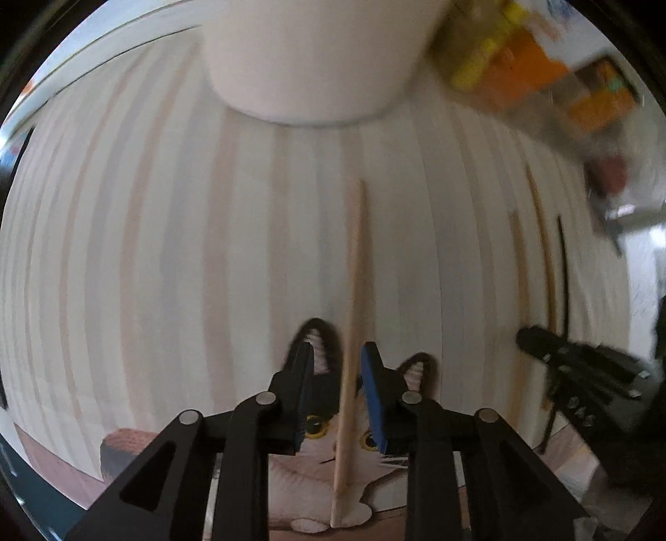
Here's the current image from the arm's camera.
How far from the camera would you say pixel (194, 193) is? (Unit: millimetres) Digits only.

137

Does pixel (148, 341) lie beyond 54 mm of the camera?

Yes.

Find the depth of pixel (132, 256). (Unit: millimetres) Digits only.

126

Tell me if pixel (454, 485) is nearer to the camera than 80 mm.

Yes.

